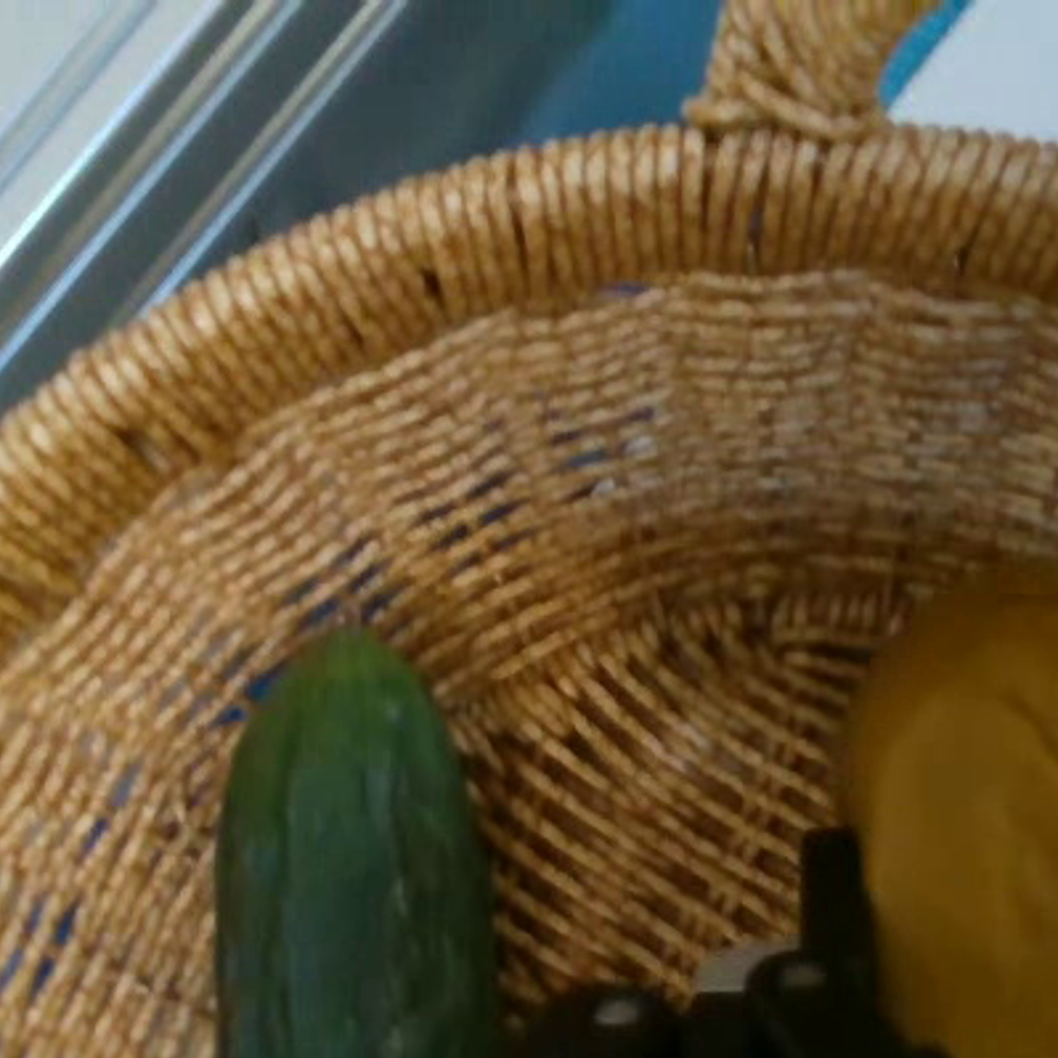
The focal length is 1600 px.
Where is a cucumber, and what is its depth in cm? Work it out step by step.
Location: (356, 942)
Endpoints: (215, 953), (491, 946)
Size in pixels = sqrt((491 - 215)**2 + (953 - 946)**2) = 276 px
Physical size ~ 3.6 cm
Depth = focal length * physical size / size in pixels = 1600 * 3.6 / 276 = 20.9 cm
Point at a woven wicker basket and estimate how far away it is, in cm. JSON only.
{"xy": [627, 417], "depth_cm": 22.3}
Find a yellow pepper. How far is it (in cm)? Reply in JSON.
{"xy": [993, 749], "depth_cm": 17.6}
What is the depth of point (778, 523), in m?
0.236
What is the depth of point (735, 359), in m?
0.216
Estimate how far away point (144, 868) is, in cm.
23.8
